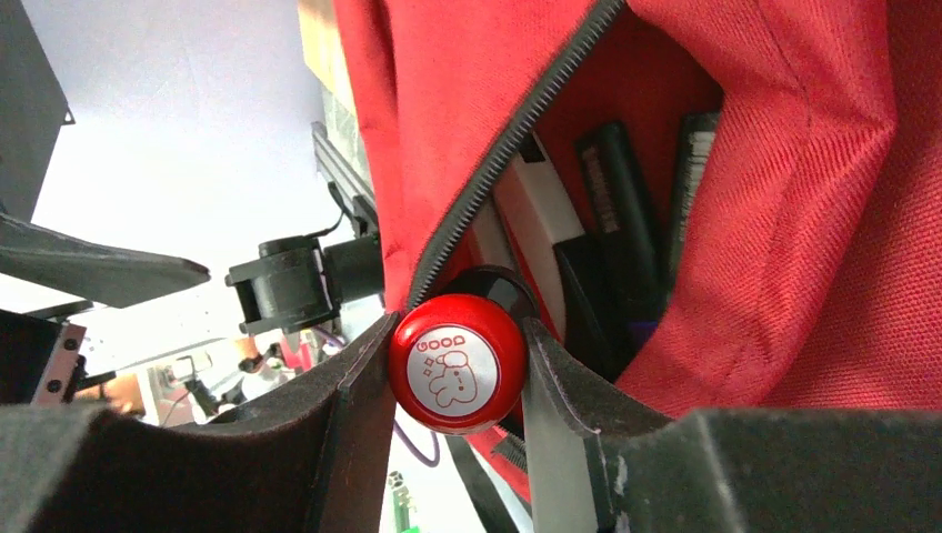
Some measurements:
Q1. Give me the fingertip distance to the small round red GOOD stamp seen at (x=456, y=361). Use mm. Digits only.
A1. 31

